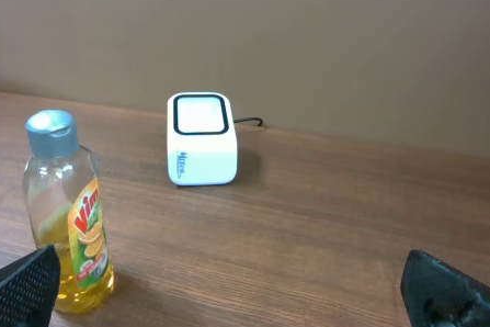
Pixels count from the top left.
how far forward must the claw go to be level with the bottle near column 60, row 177 137 mm along the approach axis.
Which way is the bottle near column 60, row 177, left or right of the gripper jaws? Should be left.
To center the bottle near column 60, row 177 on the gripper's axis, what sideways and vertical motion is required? Move 118 mm left and 55 mm down.
